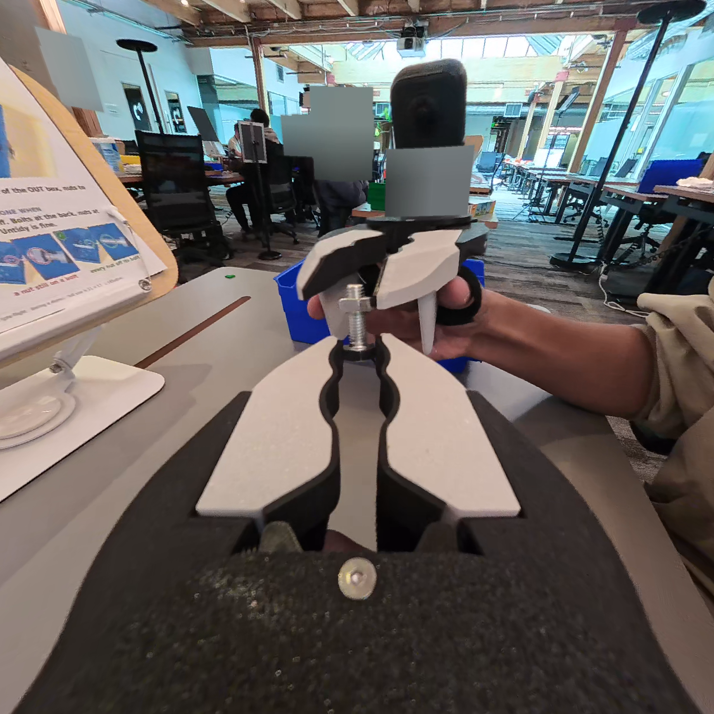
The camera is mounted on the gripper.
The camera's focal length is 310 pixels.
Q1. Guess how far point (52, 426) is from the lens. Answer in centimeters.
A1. 32.3

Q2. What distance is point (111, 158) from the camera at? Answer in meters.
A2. 2.230

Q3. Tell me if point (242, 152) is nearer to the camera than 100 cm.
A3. Nope

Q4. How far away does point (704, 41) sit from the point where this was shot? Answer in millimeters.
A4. 4046

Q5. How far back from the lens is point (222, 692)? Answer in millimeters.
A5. 38

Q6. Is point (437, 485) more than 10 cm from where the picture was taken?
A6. Nope

